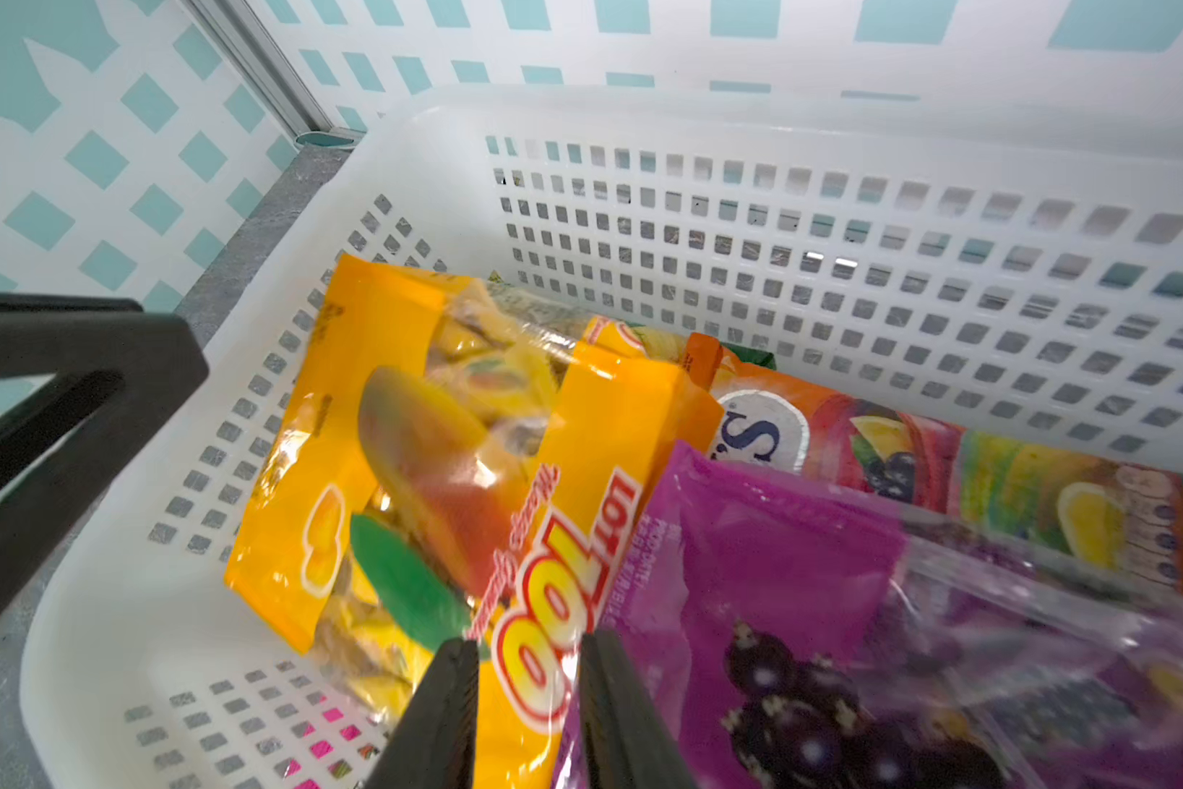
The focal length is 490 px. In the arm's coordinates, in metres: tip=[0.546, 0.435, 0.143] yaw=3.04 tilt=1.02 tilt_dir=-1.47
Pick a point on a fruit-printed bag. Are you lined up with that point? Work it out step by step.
Fruit-printed bag: at (1017, 480)
Spot straight below the gripper: (575, 681)
Gap right in the image ≈ 0.142 m
Gap up in the image ≈ 0.058 m
Image right, in the arm's axes = (cos(yaw), sin(yaw)) = (cos(3.04), sin(3.04)) = (-0.995, 0.101)
Image up, in the arm's axes = (-sin(yaw), cos(yaw)) = (-0.101, -0.995)
Move = gap right × image right + gap up × image up = 0.142 × (-0.995, 0.101) + 0.058 × (-0.101, -0.995) = (-0.147, -0.043) m
Goal = tip + move = (0.546, 0.435) + (-0.147, -0.043) = (0.399, 0.392) m
Distance to move = √((-0.147)² + (-0.043)²) = 0.153 m
Lined up (within 0.02 m)? 0.153 ≥ 0.02, so no
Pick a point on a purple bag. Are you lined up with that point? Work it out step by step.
Purple bag: at (783, 578)
Spot straight below the gripper: (575, 681)
Gap right in the image ≈ 0.053 m
Gap up in the image ≈ 0.021 m
Image right, in the arm's axes = (cos(yaw), sin(yaw)) = (cos(3.04), sin(3.04)) = (-0.995, 0.101)
Image up, in the arm's axes = (-sin(yaw), cos(yaw)) = (-0.101, -0.995)
Move = gap right × image right + gap up × image up = 0.053 × (-0.995, 0.101) + 0.021 × (-0.101, -0.995) = (-0.055, -0.016) m
Goal = tip + move = (0.546, 0.435) + (-0.055, -0.016) = (0.491, 0.419) m
Distance to move = √((-0.055)² + (-0.016)²) = 0.057 m
Lined up (within 0.02 m)? 0.057 ≥ 0.02, so no
